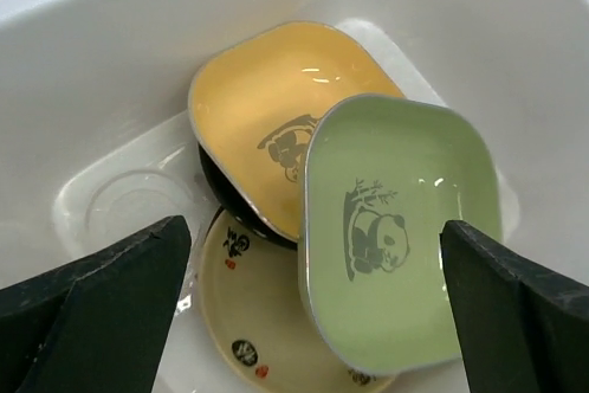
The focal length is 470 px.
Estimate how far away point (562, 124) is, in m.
0.34
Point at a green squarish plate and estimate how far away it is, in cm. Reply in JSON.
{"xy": [397, 167], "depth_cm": 28.2}
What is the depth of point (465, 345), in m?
0.12
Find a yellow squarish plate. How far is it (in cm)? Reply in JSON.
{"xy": [260, 96], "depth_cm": 31.3}
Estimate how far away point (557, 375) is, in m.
0.07
